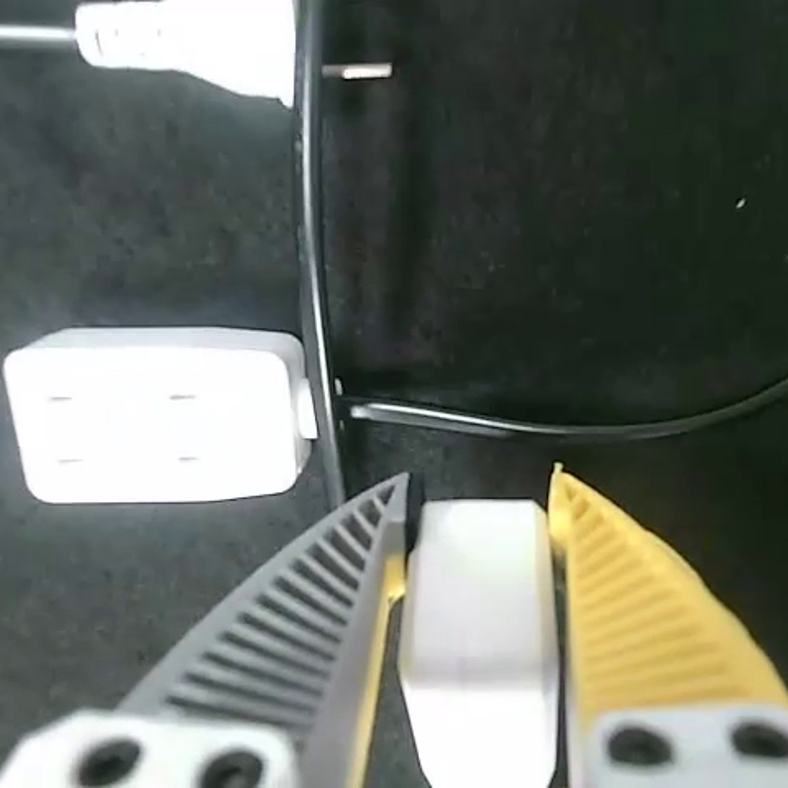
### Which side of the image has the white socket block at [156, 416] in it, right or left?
left

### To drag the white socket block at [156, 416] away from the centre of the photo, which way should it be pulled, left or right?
left

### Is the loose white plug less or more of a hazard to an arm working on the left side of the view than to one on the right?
more

